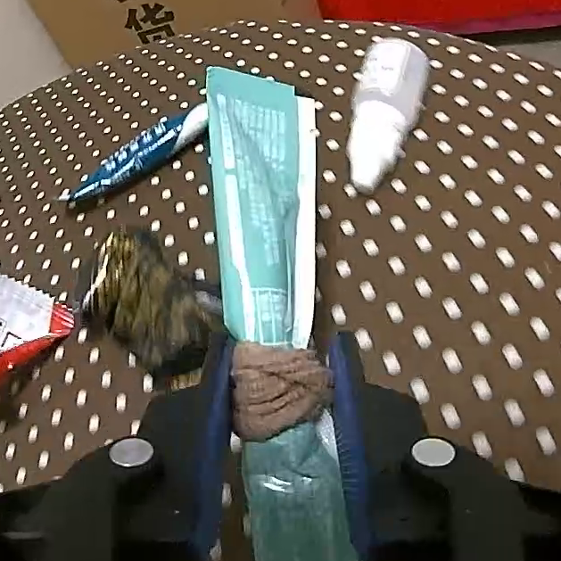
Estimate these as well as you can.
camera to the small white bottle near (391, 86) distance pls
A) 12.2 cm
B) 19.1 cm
B
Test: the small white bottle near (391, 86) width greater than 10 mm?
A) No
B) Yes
B
